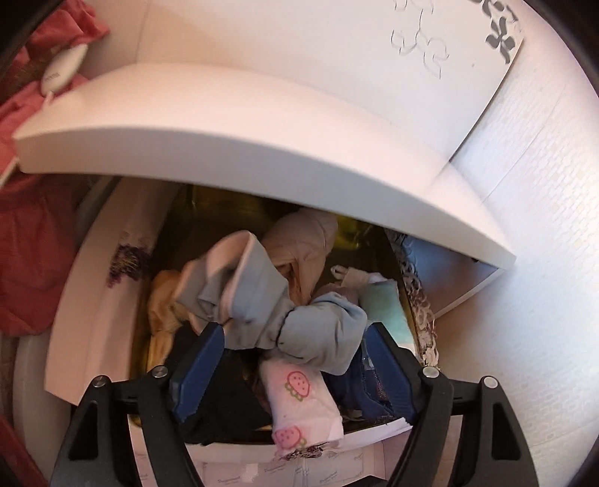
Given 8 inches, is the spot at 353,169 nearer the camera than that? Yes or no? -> yes
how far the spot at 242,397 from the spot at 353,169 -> 5.9 inches
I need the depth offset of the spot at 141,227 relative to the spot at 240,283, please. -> 3.9 inches
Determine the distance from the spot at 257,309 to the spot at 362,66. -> 12.8 inches
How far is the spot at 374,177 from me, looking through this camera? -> 4.7 inches
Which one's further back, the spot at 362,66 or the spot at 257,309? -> the spot at 362,66
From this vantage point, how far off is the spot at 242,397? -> 4.8 inches
